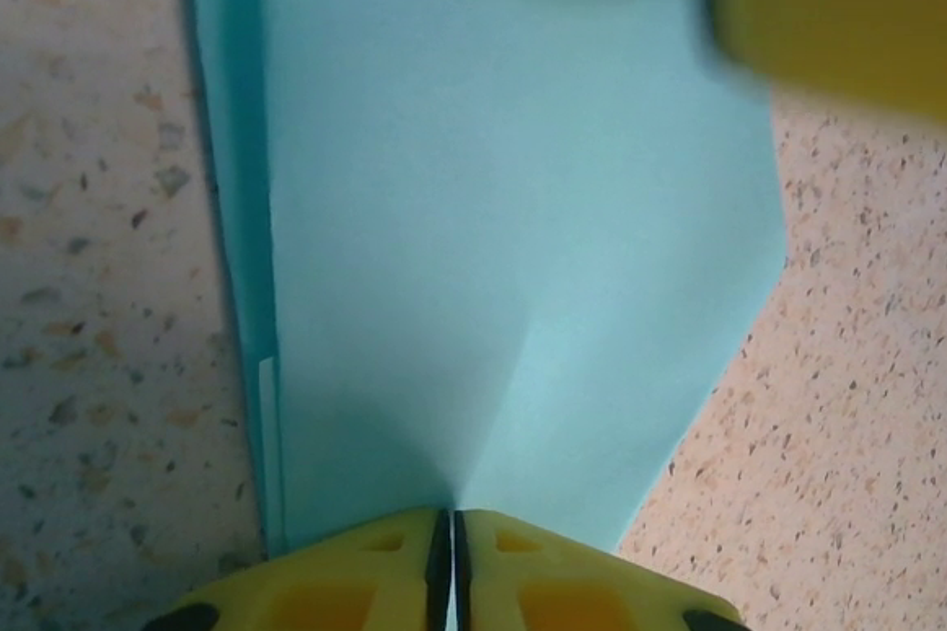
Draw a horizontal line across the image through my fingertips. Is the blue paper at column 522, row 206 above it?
yes
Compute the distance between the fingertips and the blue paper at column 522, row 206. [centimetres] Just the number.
4.9
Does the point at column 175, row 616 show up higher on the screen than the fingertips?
no
